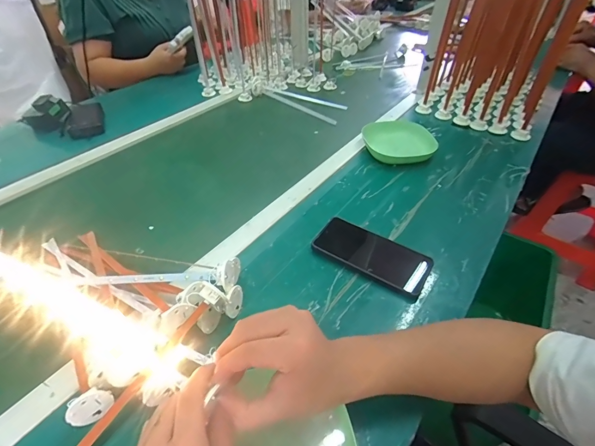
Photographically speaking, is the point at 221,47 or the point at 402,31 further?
the point at 402,31

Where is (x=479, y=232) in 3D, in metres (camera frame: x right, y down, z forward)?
(0.289, 0.015, 0.517)

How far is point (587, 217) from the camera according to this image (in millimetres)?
1551

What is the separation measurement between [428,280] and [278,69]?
0.875 m

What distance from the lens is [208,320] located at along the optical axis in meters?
0.384

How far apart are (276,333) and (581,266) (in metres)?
1.628

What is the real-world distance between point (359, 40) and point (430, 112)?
27.61 inches

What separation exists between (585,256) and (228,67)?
160.3cm

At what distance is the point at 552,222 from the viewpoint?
1650 mm

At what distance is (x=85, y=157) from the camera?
71.5cm

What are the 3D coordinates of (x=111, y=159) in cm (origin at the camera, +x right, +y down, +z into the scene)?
(-35.4, -12.1, 62.6)

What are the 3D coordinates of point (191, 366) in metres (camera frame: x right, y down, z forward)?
(-0.110, 0.150, 0.340)

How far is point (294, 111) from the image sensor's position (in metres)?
0.865

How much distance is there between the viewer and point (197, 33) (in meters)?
0.922

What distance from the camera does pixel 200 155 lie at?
0.718 m

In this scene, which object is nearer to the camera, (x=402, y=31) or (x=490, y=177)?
(x=490, y=177)

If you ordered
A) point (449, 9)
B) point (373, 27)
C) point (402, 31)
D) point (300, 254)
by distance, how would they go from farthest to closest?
1. point (402, 31)
2. point (373, 27)
3. point (449, 9)
4. point (300, 254)

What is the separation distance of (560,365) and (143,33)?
1.383 m

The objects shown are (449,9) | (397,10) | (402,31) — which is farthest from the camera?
(397,10)

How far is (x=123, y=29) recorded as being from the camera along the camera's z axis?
1.109m

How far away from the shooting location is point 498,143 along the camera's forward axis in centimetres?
73.5

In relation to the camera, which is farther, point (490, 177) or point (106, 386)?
point (490, 177)

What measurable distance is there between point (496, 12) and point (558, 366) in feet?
3.135
